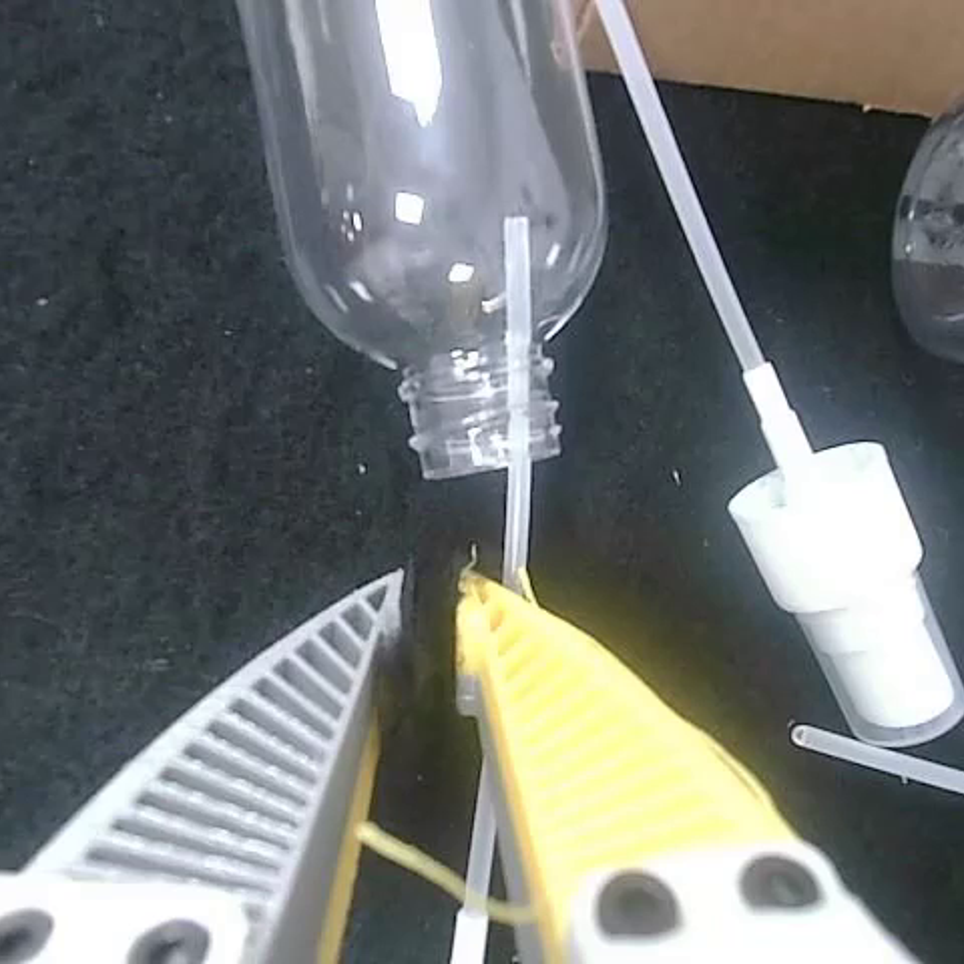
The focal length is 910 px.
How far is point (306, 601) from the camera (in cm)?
14.2
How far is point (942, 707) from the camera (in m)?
0.14
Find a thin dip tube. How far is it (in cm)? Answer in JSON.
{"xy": [513, 304], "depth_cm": 11.4}
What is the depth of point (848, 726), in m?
0.15
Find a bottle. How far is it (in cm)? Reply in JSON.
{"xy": [420, 181], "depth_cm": 10.4}
